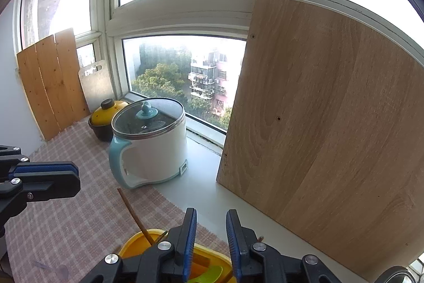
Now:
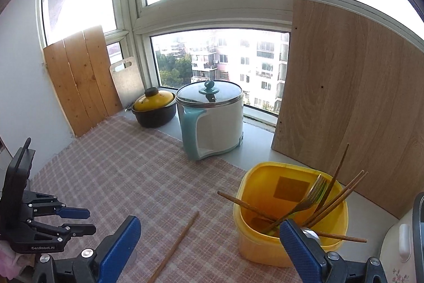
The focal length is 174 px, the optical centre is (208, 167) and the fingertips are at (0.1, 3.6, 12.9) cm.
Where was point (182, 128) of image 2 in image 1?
[110, 158]
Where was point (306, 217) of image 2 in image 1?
out of view
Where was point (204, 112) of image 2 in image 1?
[129, 145]
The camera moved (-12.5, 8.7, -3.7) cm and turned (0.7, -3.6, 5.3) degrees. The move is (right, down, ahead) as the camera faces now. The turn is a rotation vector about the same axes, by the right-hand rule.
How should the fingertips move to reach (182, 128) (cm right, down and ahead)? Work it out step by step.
Match in image 1: (110, 158)
Lens distortion: too large to triangulate
Estimated depth: about 35.9 cm
Right of the camera: about -5.5 cm
Down from the camera: about -8.2 cm
From the fingertips = (right, down, depth) - fingertips = (-5.5, -8.2, 35.9) - (0.1, 3.6, 12.9) = (-5.6, -11.8, 23.0) cm
Between the fingers? no
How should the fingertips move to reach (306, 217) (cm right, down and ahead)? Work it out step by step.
Match in image 1: out of view, so can't triangulate
Estimated depth: about 22.2 cm
Right of the camera: about 14.6 cm
Down from the camera: about 7.4 cm
From the fingertips = (right, down, depth) - fingertips = (14.6, 7.4, 22.2) - (0.1, 3.6, 12.9) = (14.5, 3.8, 9.3) cm
Between the fingers? no
